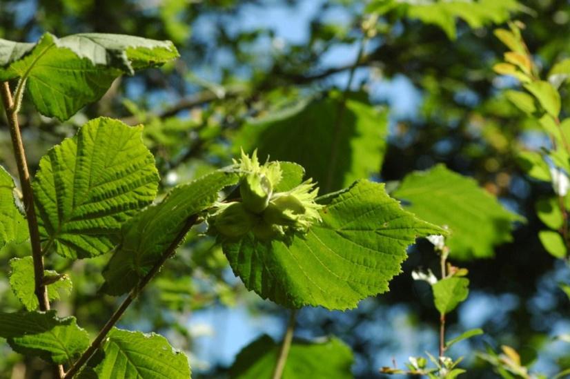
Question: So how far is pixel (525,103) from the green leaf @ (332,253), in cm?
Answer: approx 21.0 cm

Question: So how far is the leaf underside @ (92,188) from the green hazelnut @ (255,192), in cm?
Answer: approx 8.3 cm

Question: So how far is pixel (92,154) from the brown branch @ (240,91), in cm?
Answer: approx 73.5 cm

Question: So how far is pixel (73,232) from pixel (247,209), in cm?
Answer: approx 8.7 cm

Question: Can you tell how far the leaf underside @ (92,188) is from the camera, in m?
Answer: It's roughly 0.473 m from the lens.

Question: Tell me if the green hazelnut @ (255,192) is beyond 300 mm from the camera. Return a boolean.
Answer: True

